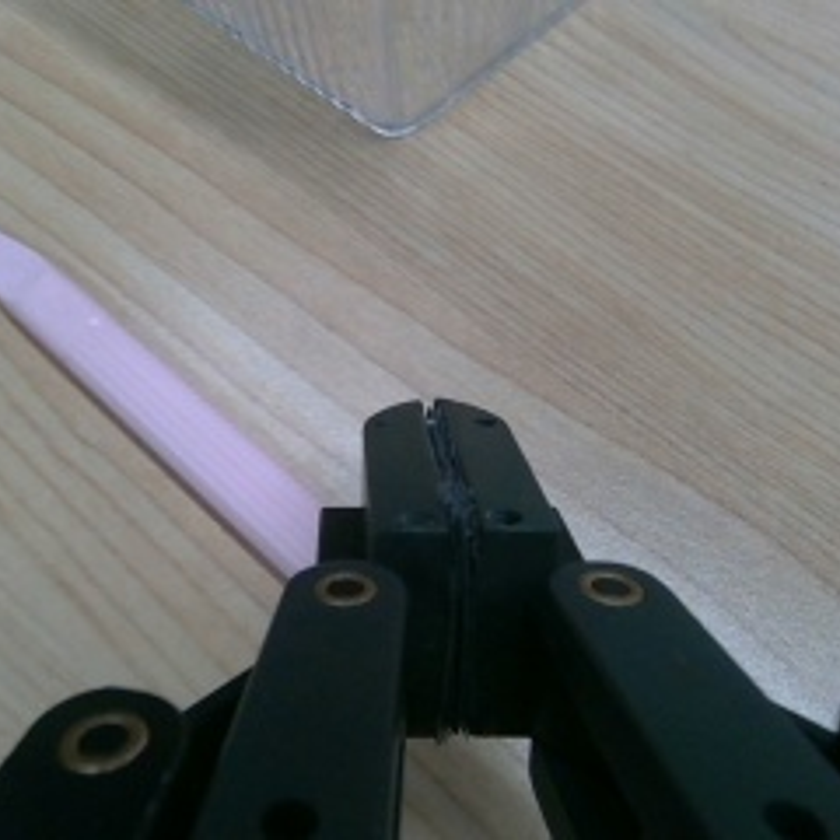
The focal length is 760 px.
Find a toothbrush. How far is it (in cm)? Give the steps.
Pixel: (225, 470)
Endpoints: (39, 341), (82, 295)
Size in pixels = √((82 − 39)² + (341 − 295)²) = 63 px
Real size ≈ 1.2 cm
Depth = focal length × real size / size in pixels = 760 × 1.2 / 63 = 14.5 cm
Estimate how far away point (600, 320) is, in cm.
13.8
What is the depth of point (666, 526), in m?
0.12
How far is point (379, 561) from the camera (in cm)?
7.5
